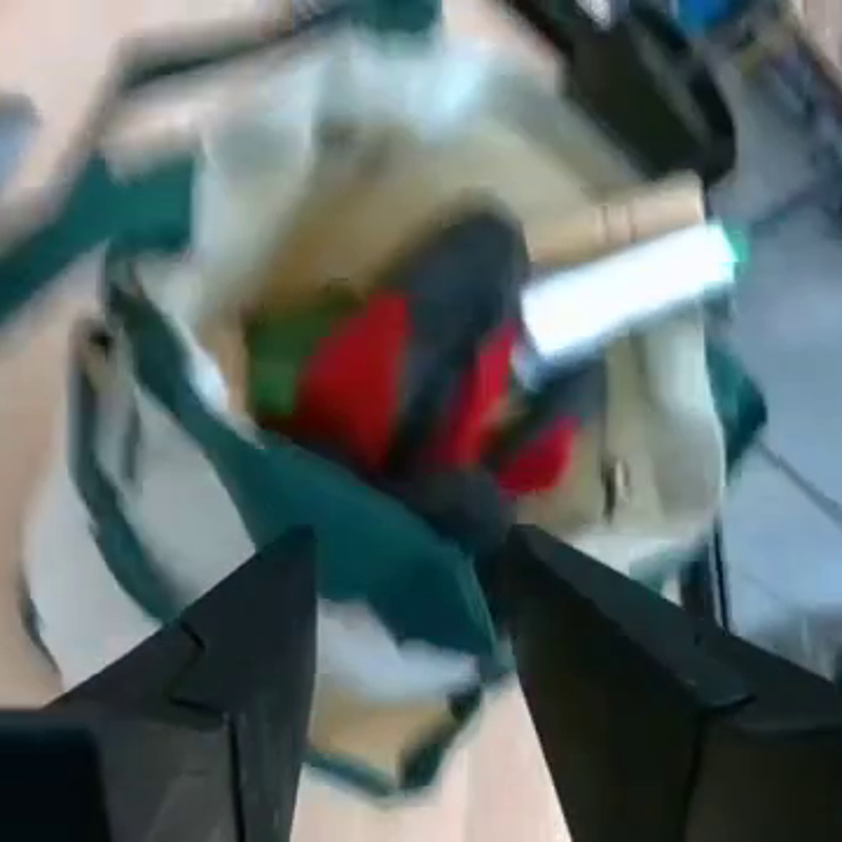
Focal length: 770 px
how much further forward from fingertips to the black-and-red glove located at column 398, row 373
2.1 inches

